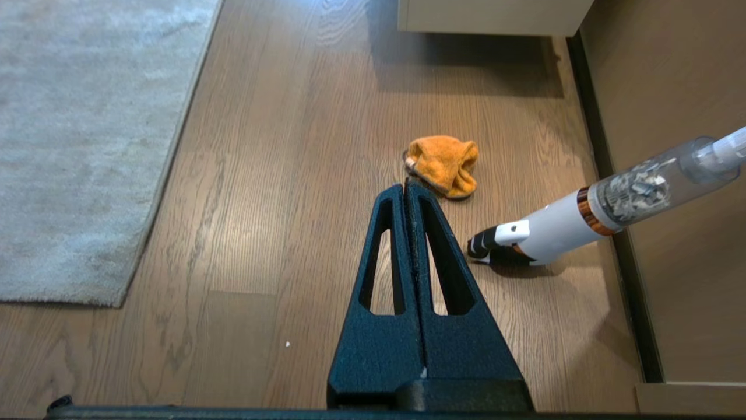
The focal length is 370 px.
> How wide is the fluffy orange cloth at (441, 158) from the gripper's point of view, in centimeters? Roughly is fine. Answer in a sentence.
The width across the fluffy orange cloth at (441, 158) works out to 14 cm.
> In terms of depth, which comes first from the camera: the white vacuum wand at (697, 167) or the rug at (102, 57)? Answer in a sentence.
Comparing the white vacuum wand at (697, 167) and the rug at (102, 57), the smaller distance from the camera belongs to the white vacuum wand.
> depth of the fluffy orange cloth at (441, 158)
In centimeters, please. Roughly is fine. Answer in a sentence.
The distance from the camera to the fluffy orange cloth at (441, 158) is 74 cm.
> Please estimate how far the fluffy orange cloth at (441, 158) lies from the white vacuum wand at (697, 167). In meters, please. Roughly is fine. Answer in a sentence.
The segment joining the fluffy orange cloth at (441, 158) and the white vacuum wand at (697, 167) has a length of 0.41 m.
